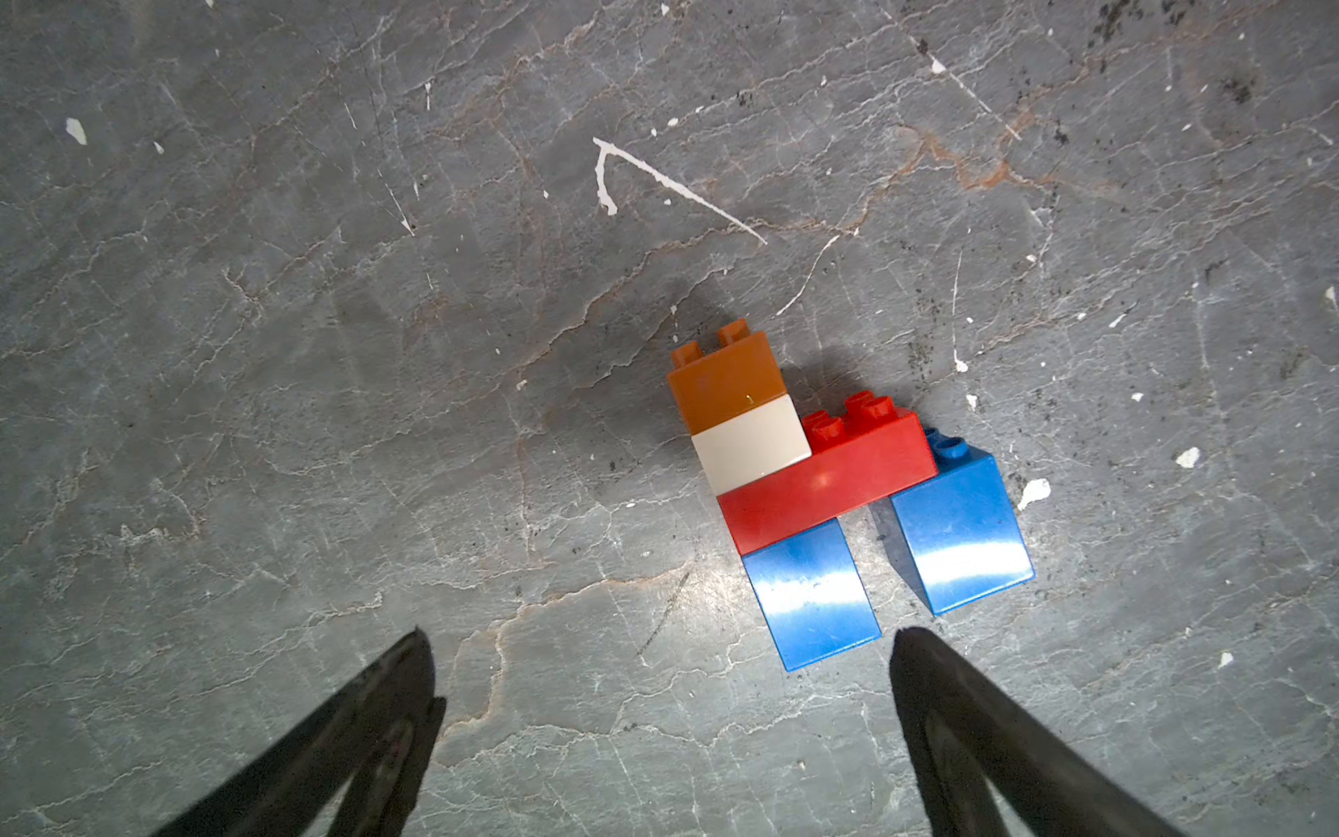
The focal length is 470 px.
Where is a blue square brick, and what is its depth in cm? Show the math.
Location: (955, 513)
Endpoints: (902, 532), (1007, 494)
Size in the image = √((1007 − 902)² + (532 − 494)²) = 112 px
Physical size ≈ 3.1 cm
Distance = focal length × physical size / size in the image = 470 × 3.1 / 112 = 13.0 cm
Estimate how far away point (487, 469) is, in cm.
17.8
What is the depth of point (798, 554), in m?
0.142
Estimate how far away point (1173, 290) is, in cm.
15.5
